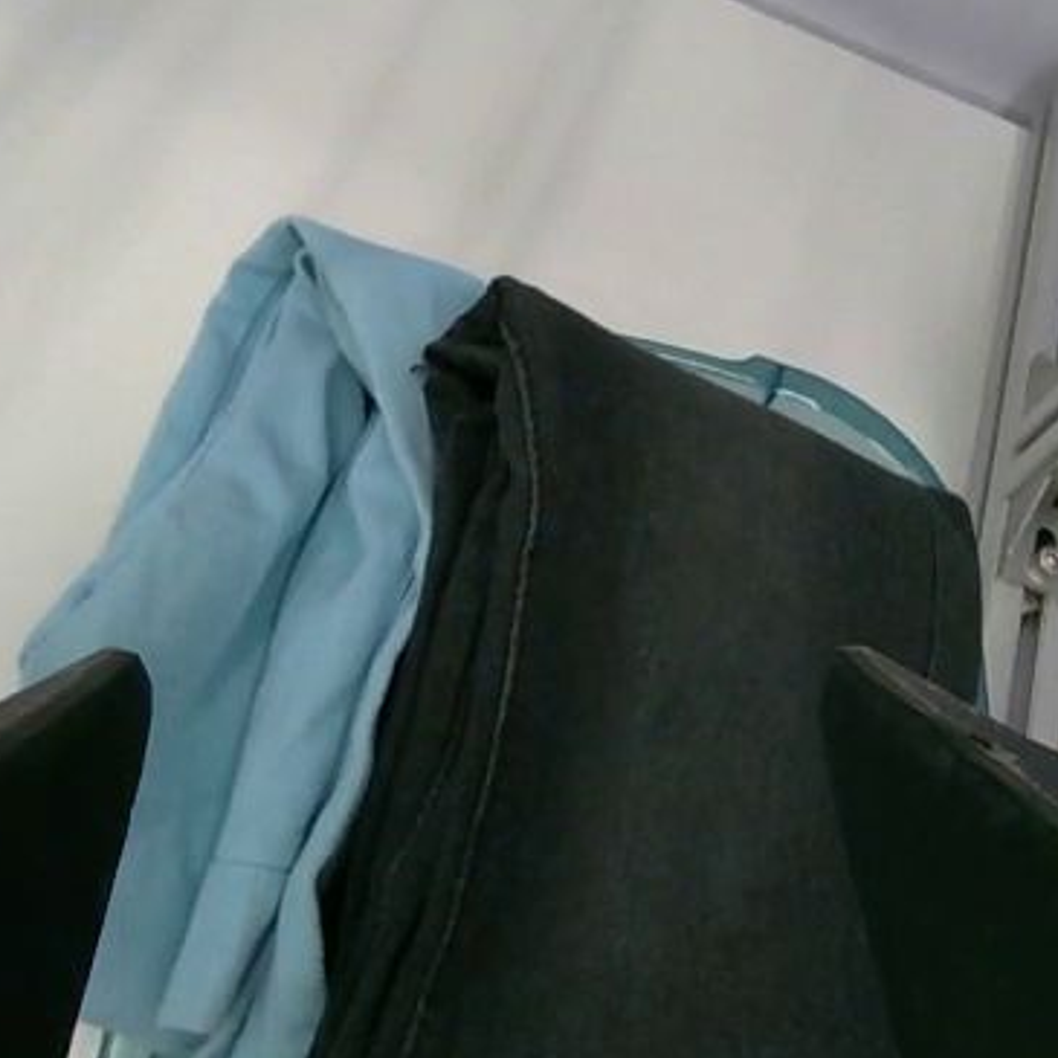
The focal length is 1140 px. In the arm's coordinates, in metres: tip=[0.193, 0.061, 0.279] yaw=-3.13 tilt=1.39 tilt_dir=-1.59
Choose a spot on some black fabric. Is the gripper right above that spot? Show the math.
Black fabric: at (604, 986)
Going straight down, the gripper lands at: (386, 881)
Gap right in the picture ≈ 0.058 m
Gap up in the picture ≈ -0.019 m
Picture right, in the arm's axes = (cos(yaw), sin(yaw)) = (cos(-3.13), sin(-3.13)) = (-1.000, -0.012)
Picture up, in the arm's axes = (-sin(yaw), cos(yaw)) = (0.012, -1.000)
Move = gap right × picture right + gap up × picture up = 0.058 × (-1.000, -0.012) + (-0.019) × (0.012, -1.000) = (-0.058, 0.018) m
New position = tip + move = (0.193, 0.061) + (-0.058, 0.018) = (0.135, 0.079) m
Length of the move = √((-0.058)² + 0.018²) = 0.061 m
Lined up (within 0.02 m)? 0.061 ≥ 0.02, so no
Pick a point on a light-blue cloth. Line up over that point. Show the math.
Light-blue cloth: at (262, 563)
Going straight down, the gripper lands at: (386, 881)
Gap right in the picture ≈ -0.037 m
Gap up in the picture ≈ 0.090 m
Picture right, in the arm's axes = (cos(yaw), sin(yaw)) = (cos(-3.13), sin(-3.13)) = (-1.000, -0.012)
Picture up, in the arm's axes = (-sin(yaw), cos(yaw)) = (0.012, -1.000)
Move = gap right × picture right + gap up × picture up = -0.037 × (-1.000, -0.012) + 0.090 × (0.012, -1.000) = (0.038, -0.090) m
New position = tip + move = (0.193, 0.061) + (0.038, -0.090) = (0.231, -0.029) m
Length of the move = √(0.038² + (-0.090)²) = 0.098 m
Lined up before moving (within 0.02 m)? 0.098 ≥ 0.02, so no
